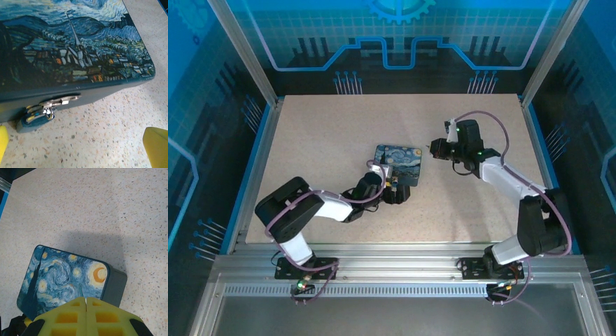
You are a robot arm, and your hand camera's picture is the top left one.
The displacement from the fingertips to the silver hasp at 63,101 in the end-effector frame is 0.6 centimetres left, 3.3 centimetres up and 0.9 centimetres back.
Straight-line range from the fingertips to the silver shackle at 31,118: 3.1 centimetres.
